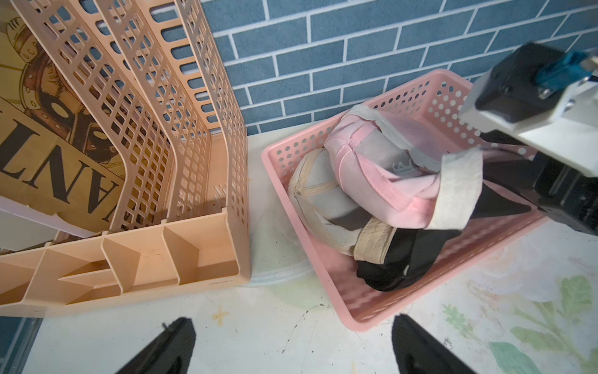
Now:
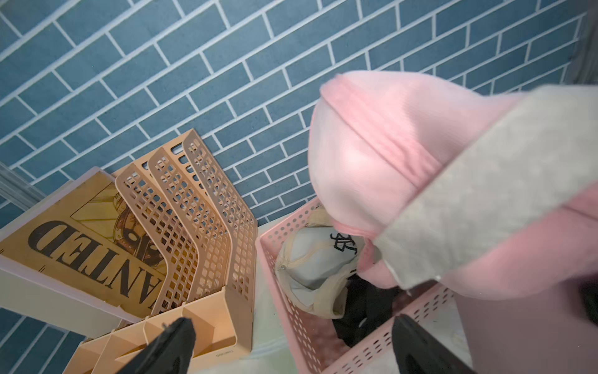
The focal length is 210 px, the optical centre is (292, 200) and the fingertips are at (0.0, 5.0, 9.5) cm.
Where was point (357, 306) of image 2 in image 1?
[400, 250]
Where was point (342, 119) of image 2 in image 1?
out of view
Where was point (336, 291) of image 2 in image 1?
[387, 236]
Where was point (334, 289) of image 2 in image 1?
[385, 233]
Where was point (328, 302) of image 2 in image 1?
[378, 248]
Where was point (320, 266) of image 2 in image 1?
[346, 199]
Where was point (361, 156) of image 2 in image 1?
out of view
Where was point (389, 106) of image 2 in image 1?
out of view
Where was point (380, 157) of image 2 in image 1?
out of view
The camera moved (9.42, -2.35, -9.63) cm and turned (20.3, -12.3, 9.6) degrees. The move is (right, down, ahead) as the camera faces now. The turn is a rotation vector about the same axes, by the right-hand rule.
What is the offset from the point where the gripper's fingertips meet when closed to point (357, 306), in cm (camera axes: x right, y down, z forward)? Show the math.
In image 1: (400, 250)
Lens distortion: small
Corrected for the turn = (400, 250) rotated by (-20.3, 12.3, -9.6) degrees = (509, 326)
Parallax in x = 509 - 357 = 152 px
Pixels from centre = 509 - 292 = 217 px
Depth = (focal length · move right - pixels from centre · move ahead) / parallax = (210 · 9.42 - 217 · (-9.63)) / 152 = (1978.2 - (-2089.71)) / 152 = 4067.91 / 152 = 26.8 cm
Right of the camera ≈ 8.3 cm
Down from the camera ≈ 12.7 cm
From the fingertips = (right, down, depth) - fingertips = (8.3, 12.7, 26.8) - (0.0, 5.0, 9.5) = (8.3, 7.7, 17.3) cm
Between the fingers? no
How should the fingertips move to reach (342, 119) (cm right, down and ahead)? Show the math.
In image 1: out of view, so can't triangulate
Depth by eye ≈ 10.9 cm
Right of the camera ≈ 2.6 cm
Down from the camera ≈ -3.9 cm
From the fingertips = (right, down, depth) - fingertips = (2.6, -3.9, 10.9) - (0.0, 5.0, 9.5) = (2.6, -8.9, 1.4) cm
Between the fingers? no
